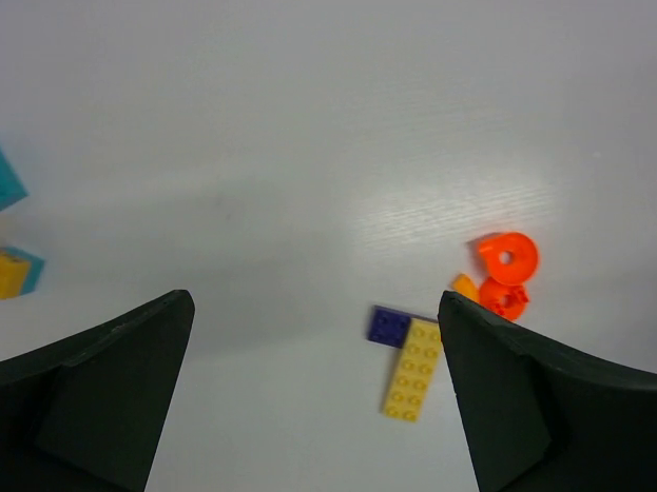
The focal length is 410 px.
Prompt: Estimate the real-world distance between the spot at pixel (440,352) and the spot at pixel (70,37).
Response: 0.427 m

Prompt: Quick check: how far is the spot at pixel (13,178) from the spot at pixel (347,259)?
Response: 0.297 m

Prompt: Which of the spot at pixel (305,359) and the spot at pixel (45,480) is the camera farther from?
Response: The spot at pixel (305,359)

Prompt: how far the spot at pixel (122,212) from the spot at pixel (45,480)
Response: 0.323 m

